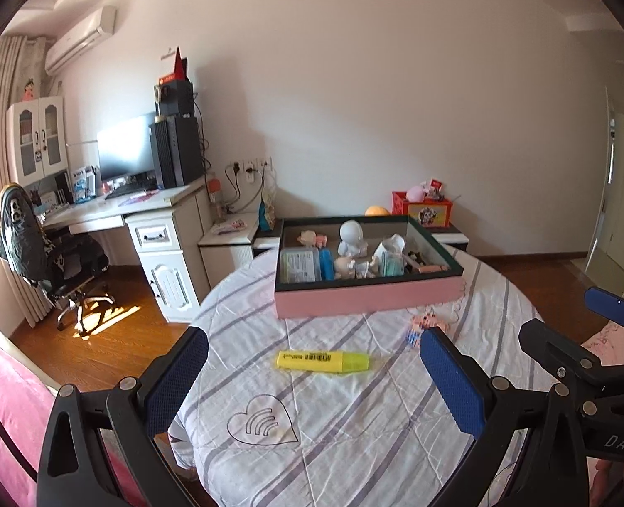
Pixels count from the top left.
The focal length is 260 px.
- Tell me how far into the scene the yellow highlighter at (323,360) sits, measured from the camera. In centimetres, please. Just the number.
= 26.3
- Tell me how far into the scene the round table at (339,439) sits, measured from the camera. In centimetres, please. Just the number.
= 18.8
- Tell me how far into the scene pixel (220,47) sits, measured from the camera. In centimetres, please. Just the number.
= 108.4
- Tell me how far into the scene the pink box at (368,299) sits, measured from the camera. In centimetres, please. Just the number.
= 34.0
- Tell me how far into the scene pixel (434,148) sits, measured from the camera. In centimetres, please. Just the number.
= 136.2
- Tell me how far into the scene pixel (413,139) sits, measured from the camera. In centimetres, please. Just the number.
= 134.6
